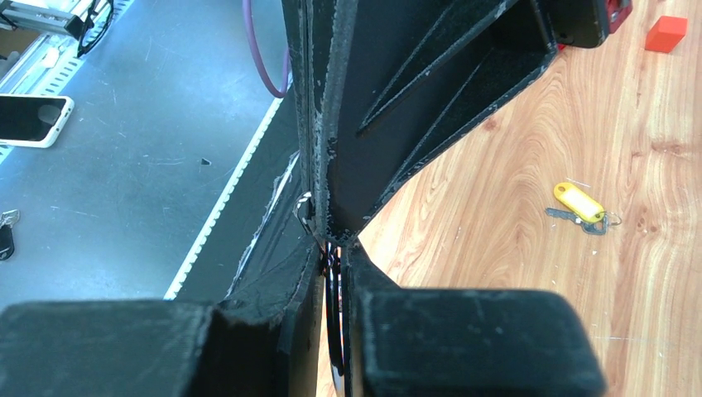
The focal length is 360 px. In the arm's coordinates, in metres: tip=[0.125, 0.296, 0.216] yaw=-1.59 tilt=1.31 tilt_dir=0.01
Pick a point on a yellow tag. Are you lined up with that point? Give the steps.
Yellow tag: at (579, 202)
Spot straight below the gripper: (333, 239)
Error right in the image: about 0.207 m
Error up in the image: about 0.090 m
Image right, in the arm's axes = (cos(yaw), sin(yaw)) = (cos(-1.59), sin(-1.59)) = (-0.019, -1.000)
Image up, in the arm's axes = (-sin(yaw), cos(yaw)) = (1.000, -0.019)
Move = error right * image right + error up * image up = 0.207 * (-0.019, -1.000) + 0.090 * (1.000, -0.019) = (0.086, -0.209) m
Goal = tip + move = (0.125, 0.296) + (0.086, -0.209) = (0.211, 0.087) m
Distance to move = sqrt(0.086^2 + (-0.209)^2) = 0.226 m
Lined up (within 0.02 m)? 0.226 >= 0.02, so no
